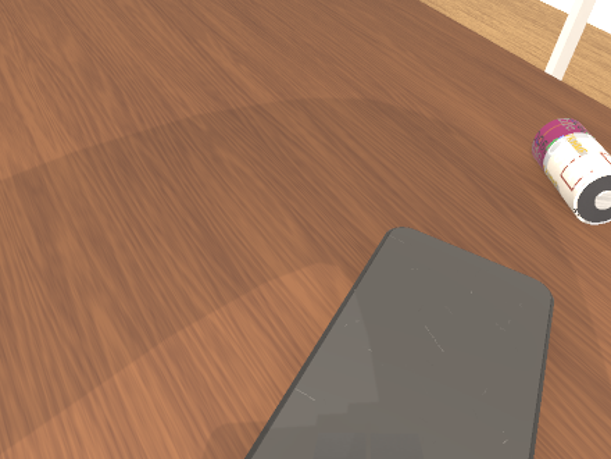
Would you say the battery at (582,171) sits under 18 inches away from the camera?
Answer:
yes
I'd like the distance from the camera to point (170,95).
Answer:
13.5 inches
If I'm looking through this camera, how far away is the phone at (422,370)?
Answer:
7.9 inches
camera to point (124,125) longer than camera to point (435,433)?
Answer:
yes
